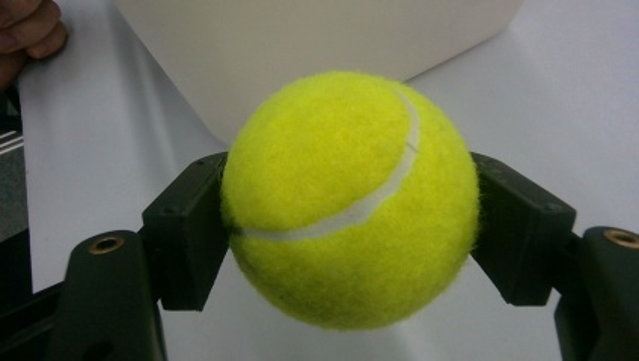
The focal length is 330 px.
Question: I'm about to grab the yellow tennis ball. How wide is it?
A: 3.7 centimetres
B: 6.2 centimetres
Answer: B

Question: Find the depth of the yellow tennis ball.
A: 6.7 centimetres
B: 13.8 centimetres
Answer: A

